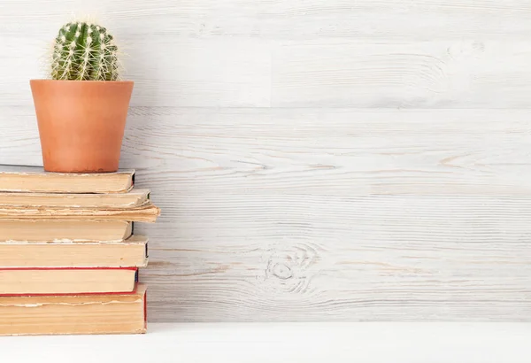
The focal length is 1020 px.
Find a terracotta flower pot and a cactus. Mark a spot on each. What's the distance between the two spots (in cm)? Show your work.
Terracotta flower pot: at (81, 123), depth ≈ 102.6 cm
Cactus: at (84, 53), depth ≈ 101.5 cm
Difference across the image ≈ 6.9 cm
Depth difference = 102.6 − 101.5 = 1.1 cm
Distance = √(difference across the image² + depth difference²) = √(6.9² + 1.1²) = 7.0 cm
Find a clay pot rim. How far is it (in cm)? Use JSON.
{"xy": [80, 81], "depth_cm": 101.1}
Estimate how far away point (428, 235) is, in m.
1.147
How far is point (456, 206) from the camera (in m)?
1.147
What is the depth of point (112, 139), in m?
1.047
